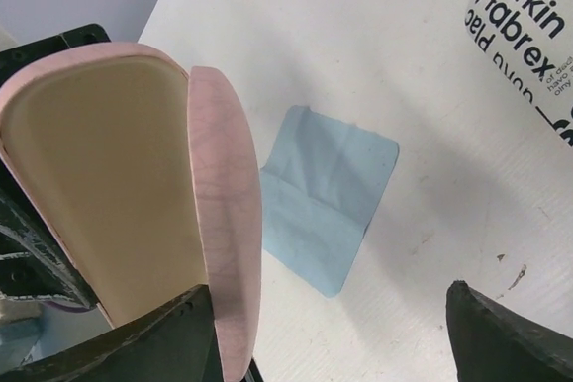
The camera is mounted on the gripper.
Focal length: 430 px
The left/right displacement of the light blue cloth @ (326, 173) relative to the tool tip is 0.6 centimetres to the left.
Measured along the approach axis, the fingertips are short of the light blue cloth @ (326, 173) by 19.6 centimetres.
